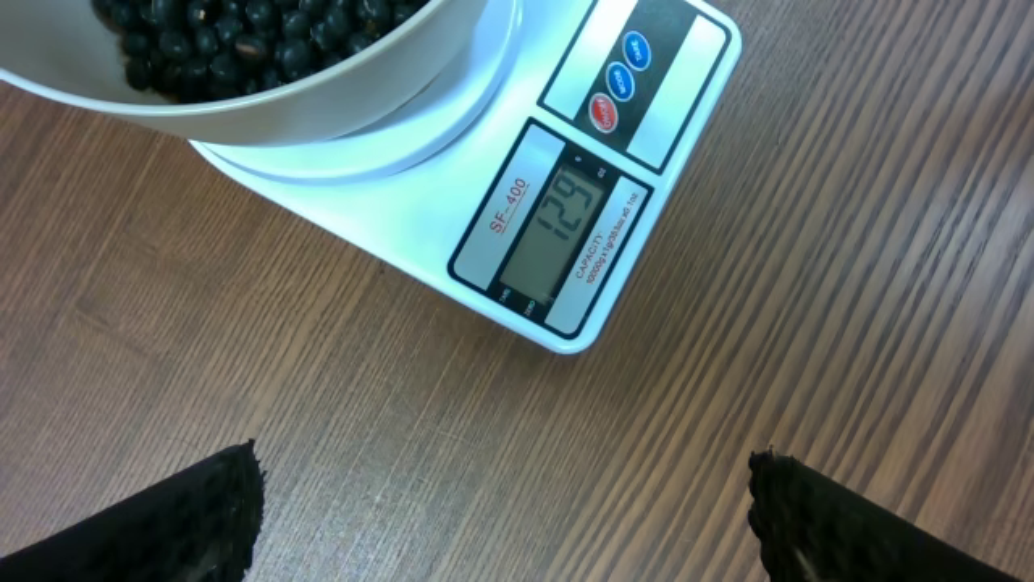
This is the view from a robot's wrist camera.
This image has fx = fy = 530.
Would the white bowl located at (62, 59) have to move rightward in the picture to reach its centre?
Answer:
yes
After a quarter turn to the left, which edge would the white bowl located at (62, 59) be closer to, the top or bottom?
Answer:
bottom
